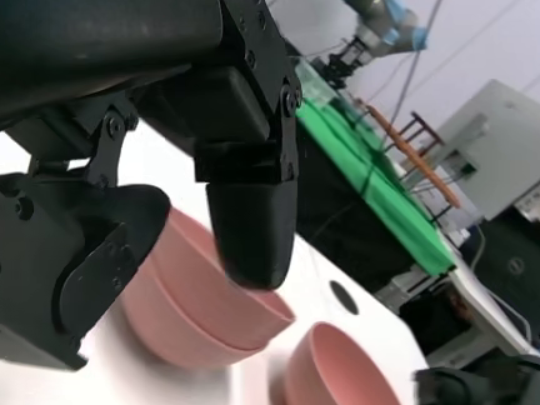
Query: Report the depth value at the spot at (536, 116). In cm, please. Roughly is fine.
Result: 162 centimeters.
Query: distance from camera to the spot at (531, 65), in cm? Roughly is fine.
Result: 234 centimeters.
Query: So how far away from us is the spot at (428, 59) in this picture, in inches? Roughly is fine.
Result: 90 inches.
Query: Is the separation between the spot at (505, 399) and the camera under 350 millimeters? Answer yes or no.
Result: Yes.
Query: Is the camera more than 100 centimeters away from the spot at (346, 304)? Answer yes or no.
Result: No.
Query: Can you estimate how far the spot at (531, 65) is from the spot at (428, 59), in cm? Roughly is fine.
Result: 49 centimeters.
